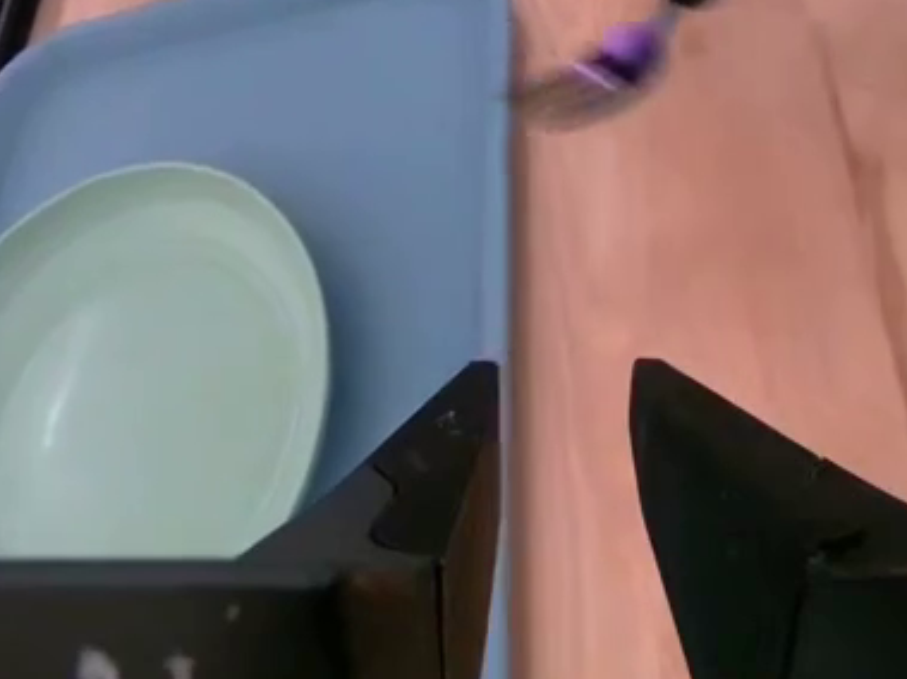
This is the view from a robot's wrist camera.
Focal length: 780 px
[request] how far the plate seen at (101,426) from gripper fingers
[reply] About 34.5 cm.
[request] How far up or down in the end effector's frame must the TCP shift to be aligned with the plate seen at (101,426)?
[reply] Down by 14.8 cm.
